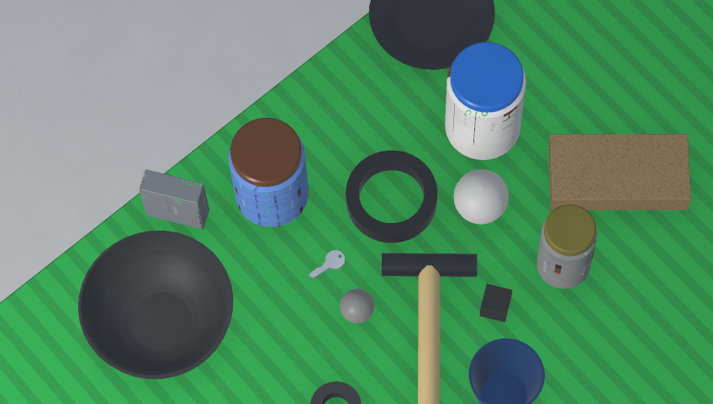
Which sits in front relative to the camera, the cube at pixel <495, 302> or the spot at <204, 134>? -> The cube at pixel <495, 302>.
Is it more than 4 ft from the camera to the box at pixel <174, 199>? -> Yep.
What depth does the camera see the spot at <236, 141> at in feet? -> 8.3 ft.
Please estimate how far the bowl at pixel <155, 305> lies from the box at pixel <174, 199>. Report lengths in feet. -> 0.4 ft.
